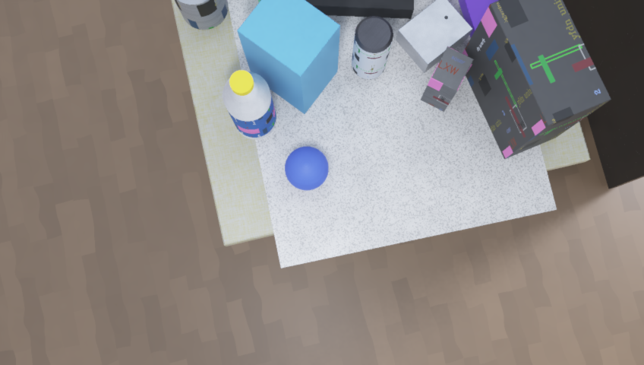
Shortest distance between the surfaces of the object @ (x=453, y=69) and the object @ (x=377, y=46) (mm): 70
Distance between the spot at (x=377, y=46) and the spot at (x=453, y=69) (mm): 112
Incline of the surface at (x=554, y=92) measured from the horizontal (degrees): 0
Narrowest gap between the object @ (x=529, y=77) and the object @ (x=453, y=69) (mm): 14
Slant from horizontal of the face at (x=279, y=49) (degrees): 0
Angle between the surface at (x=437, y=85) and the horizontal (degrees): 89
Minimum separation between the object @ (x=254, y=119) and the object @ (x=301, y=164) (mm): 49
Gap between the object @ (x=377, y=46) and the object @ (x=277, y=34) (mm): 23
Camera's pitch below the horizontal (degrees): 81
